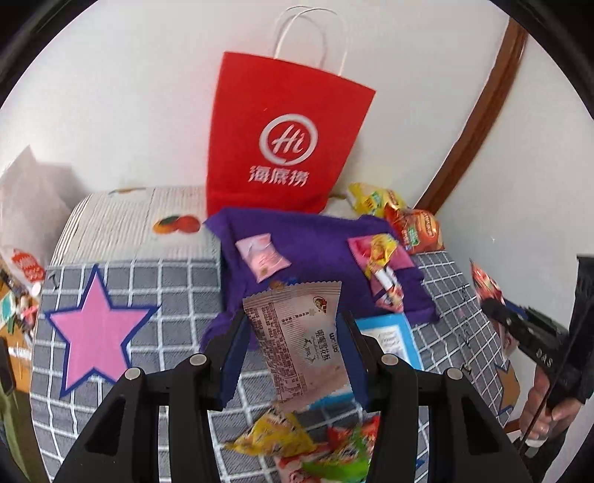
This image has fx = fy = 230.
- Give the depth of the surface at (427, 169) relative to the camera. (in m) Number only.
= 0.582
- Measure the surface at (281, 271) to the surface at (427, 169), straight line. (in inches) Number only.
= 22.9
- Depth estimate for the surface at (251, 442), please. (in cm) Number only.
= 14.9
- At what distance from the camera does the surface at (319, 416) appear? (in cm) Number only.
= 21.1
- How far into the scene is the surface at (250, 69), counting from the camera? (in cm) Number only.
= 20.1
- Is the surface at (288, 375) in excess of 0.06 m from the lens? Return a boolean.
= true
